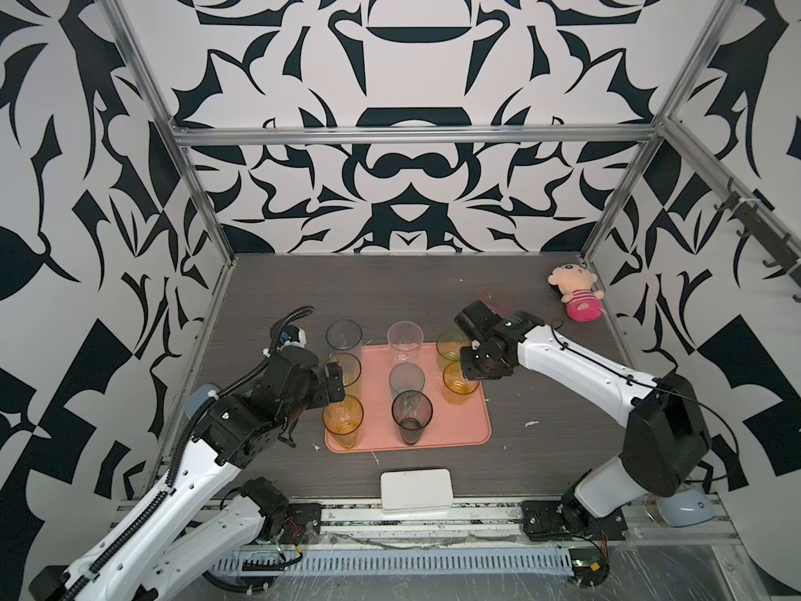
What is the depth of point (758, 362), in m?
0.696
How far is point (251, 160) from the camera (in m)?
1.031
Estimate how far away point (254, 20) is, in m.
0.781
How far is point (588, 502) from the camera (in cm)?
63.2
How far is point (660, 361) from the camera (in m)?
0.946
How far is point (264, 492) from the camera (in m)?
0.669
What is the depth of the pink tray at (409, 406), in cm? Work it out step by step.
True span: about 20.9 cm
Edge pixels: (409, 358), (409, 453)
Span in pixels = 453 - 358 = 95 px
Focal length: about 380 px
Distance = focal length * true span / span in pixels = 380 * 20.9 / 95 = 83.6 cm
